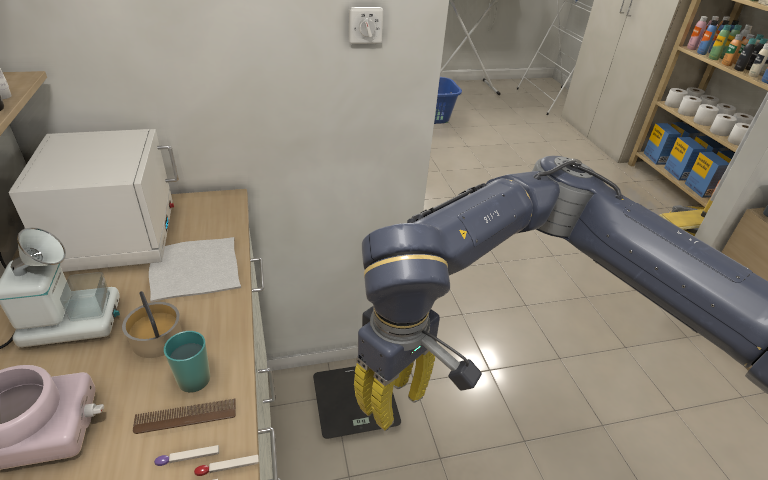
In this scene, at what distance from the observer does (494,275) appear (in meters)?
2.63

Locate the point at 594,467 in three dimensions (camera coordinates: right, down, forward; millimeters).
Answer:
(759, 821, 1811)

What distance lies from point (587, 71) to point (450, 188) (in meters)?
1.66

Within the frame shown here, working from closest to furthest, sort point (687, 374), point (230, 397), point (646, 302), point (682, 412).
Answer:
point (230, 397), point (682, 412), point (687, 374), point (646, 302)

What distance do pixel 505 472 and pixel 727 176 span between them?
1561 millimetres

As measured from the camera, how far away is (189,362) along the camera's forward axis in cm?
89.5

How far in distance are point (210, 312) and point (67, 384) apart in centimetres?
30.6

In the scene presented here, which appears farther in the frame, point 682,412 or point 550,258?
point 550,258

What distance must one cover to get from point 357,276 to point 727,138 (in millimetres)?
2495

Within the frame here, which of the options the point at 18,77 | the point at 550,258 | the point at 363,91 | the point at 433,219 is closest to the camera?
the point at 433,219

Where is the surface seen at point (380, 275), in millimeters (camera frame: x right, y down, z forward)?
(-3, 35, 492)

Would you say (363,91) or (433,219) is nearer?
(433,219)

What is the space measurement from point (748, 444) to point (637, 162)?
2334mm

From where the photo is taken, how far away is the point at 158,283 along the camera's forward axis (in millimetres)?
1174

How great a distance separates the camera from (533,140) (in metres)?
3.95

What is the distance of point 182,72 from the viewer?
4.273 feet

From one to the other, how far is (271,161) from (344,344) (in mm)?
904

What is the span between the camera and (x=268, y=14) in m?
1.27

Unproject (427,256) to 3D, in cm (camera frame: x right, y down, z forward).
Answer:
(4.3, 1.6, 49.4)

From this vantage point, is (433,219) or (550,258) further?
(550,258)

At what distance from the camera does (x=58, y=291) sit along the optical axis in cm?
101.0

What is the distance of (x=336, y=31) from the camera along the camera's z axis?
133.0 cm

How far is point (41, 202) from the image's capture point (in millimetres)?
1073
